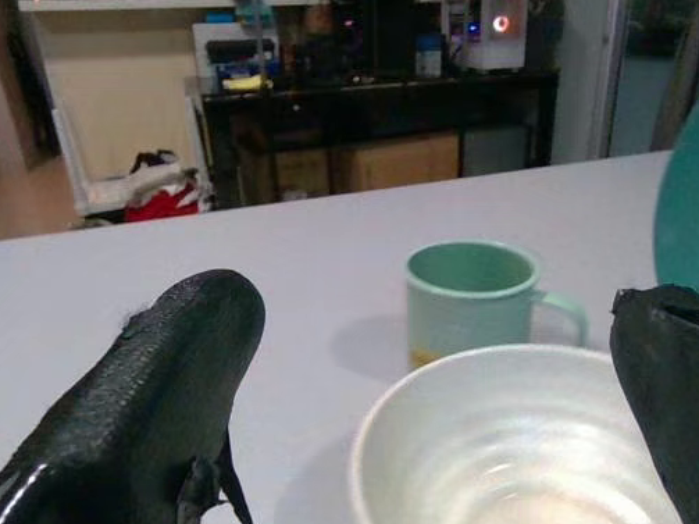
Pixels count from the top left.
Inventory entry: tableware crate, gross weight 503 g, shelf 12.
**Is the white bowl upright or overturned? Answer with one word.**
Upright

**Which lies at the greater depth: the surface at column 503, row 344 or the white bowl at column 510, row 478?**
The surface at column 503, row 344.

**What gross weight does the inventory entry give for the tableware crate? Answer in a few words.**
503 g

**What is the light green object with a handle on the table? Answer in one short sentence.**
It is a mug.

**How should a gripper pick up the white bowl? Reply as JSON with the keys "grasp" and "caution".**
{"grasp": "pinch the rim with one finger inside and one outside", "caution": "grip gently and keep it level"}

